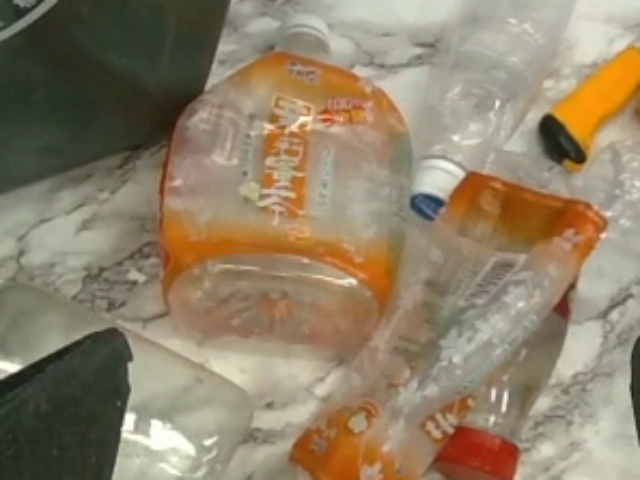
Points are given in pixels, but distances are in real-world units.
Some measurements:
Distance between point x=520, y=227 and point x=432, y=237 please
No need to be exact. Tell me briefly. Somewhere around 5 cm.
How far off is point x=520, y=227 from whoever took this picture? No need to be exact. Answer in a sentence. The depth is 39 cm.
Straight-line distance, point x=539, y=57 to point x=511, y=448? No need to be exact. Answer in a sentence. My estimate is 24 cm.
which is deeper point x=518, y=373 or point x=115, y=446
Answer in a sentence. Point x=518, y=373 is deeper.
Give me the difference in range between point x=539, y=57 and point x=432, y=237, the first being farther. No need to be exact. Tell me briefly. 9 cm, approximately.
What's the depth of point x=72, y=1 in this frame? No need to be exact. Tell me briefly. Looks like 31 cm.
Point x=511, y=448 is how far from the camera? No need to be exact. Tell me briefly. About 38 cm from the camera.
